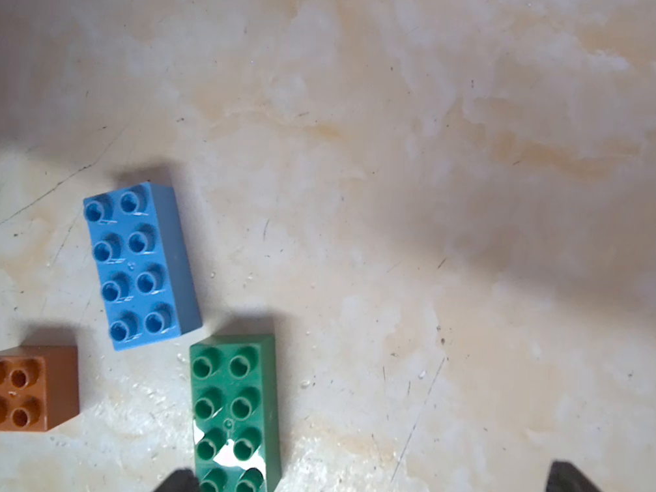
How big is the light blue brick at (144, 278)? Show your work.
Physical span: about 6.3 cm
Endpoints: (125, 188), (158, 341)
Span in pixels = sqrt((158 - 125)^2 + (341 - 188)^2) = 157 px
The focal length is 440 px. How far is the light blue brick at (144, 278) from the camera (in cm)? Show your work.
Depth = focal length * physical span / span in pixels = 440 * 6.3 / 157 = 17.7 cm
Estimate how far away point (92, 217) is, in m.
0.191
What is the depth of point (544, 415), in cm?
19.6
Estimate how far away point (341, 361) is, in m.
0.203
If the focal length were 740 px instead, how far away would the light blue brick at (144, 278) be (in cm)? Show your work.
Depth = focal length * physical span / span in pixels = 740 * 6.3 / 157 = 29.7 cm
